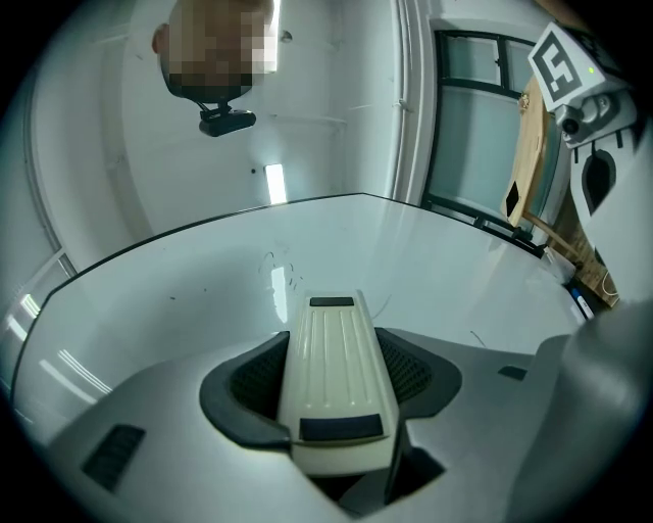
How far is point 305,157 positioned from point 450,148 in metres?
1.790

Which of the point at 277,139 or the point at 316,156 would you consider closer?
the point at 277,139

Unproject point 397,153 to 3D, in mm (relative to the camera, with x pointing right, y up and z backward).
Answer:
(729, 1120, -1336)

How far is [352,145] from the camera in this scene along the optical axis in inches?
66.56

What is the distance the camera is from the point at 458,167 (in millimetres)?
1345

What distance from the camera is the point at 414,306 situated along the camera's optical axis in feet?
0.495

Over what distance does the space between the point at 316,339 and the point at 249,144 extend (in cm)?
188.3

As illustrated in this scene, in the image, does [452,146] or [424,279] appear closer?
[424,279]

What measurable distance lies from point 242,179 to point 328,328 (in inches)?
71.56

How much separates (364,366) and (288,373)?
3.7 centimetres

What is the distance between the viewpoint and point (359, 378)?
61 millimetres

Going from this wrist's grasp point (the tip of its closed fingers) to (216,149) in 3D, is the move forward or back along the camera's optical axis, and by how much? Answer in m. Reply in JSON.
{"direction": "forward", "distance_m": 0.978}

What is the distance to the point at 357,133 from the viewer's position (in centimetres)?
154.6

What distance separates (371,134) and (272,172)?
3.876 feet

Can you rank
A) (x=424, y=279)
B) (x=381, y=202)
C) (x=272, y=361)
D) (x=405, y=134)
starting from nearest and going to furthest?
(x=272, y=361) < (x=424, y=279) < (x=381, y=202) < (x=405, y=134)

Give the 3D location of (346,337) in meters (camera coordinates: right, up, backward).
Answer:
(0.011, -0.043, -0.082)

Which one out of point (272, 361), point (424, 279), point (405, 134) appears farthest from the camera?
point (405, 134)

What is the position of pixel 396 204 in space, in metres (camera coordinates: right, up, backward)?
(0.278, 0.227, -0.572)

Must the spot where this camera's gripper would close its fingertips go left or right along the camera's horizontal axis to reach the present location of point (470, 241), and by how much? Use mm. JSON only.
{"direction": "right", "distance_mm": 360}

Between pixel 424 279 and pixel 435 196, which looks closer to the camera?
pixel 424 279

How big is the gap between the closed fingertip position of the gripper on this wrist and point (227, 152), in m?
1.825

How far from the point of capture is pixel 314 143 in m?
1.685

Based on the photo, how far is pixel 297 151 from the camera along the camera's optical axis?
161.4 centimetres

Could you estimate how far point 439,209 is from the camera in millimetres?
1786

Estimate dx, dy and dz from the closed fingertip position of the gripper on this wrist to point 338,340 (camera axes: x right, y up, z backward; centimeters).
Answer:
(-0.2, 1.0, 3.1)

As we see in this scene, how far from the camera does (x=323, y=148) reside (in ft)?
5.875

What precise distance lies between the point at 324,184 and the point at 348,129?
2.658 feet
